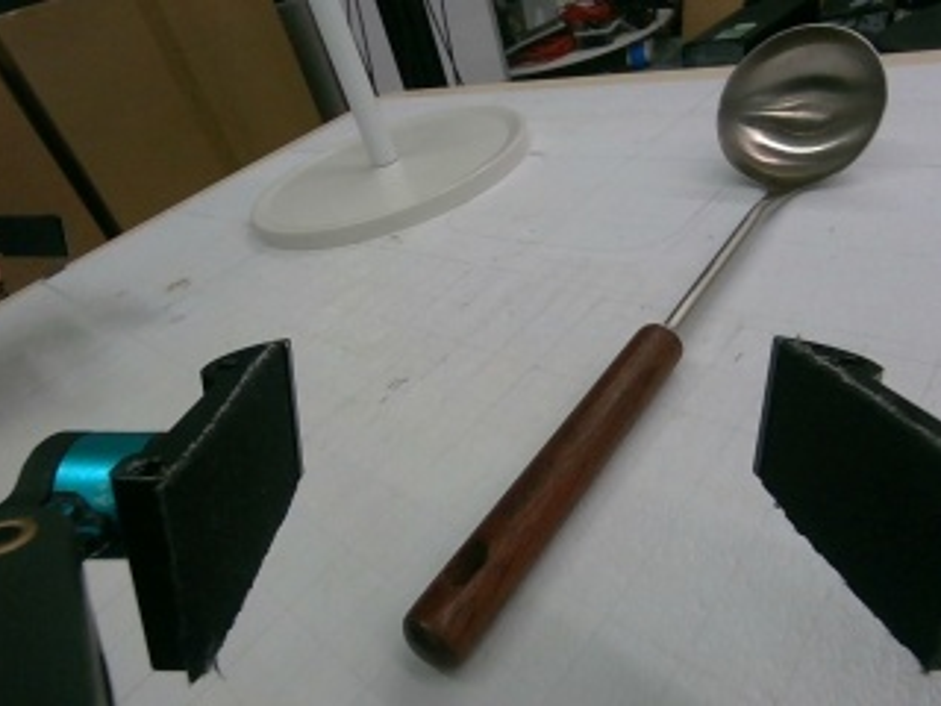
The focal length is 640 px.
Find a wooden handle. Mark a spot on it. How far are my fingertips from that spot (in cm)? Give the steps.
Where the fingertips would meet: pixel (511, 389), depth ≈ 11.2 cm
Wooden handle: pixel (451, 616), depth ≈ 14.9 cm
Forward = object depth - fingertip depth = 14.9 - 11.2 = 3.7 cm
Right of the fingertips ≈ -1.1 cm
Down from the fingertips ≈ 5.5 cm
Straight-line distance = √(forward² + right² + down²) = √(3.7² + (-1.1)² + 5.5²) = 6.7 cm
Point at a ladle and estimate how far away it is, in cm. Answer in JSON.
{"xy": [801, 110], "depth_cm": 28.4}
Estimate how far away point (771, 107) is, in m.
0.289
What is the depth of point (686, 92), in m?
0.425
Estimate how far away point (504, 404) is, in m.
0.225
